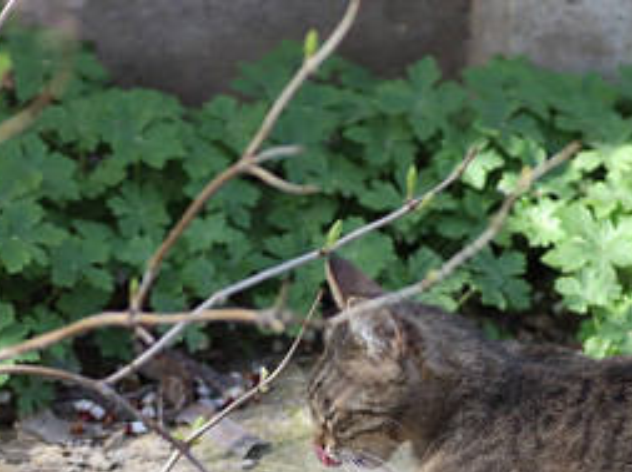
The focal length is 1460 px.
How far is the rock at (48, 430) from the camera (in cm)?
507.0
